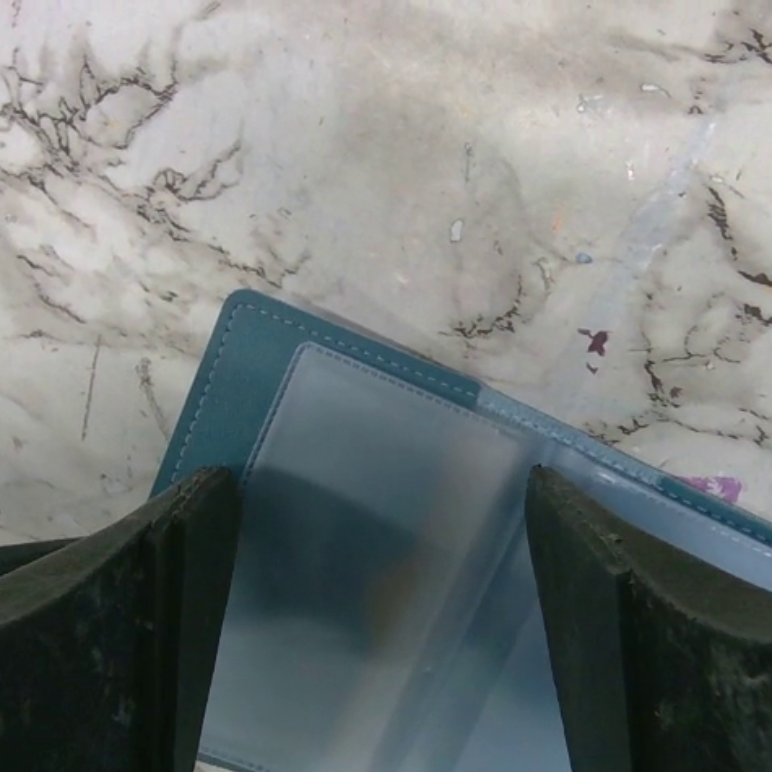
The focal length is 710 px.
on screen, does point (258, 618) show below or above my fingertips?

below

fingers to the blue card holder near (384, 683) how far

approximately 54 mm

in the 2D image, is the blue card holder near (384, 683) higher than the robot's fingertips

no

